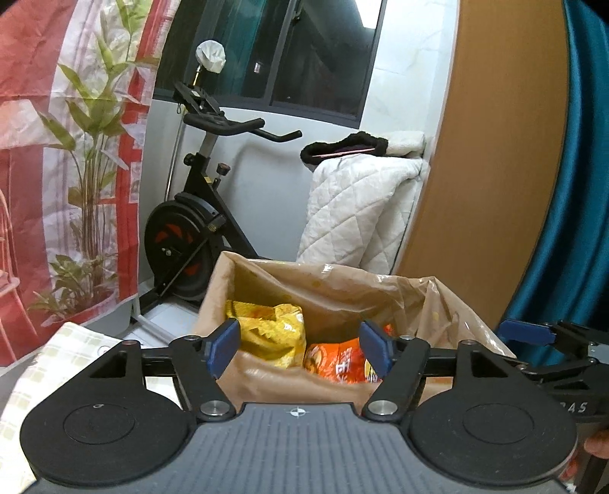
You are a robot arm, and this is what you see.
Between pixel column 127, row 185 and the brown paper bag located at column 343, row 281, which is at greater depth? pixel column 127, row 185
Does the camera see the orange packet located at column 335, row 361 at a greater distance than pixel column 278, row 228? no
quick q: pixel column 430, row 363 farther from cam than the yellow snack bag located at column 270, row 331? no
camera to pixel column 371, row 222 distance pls 70.1 centimeters
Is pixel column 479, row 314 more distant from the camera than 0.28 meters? yes
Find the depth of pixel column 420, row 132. 73.3 centimeters
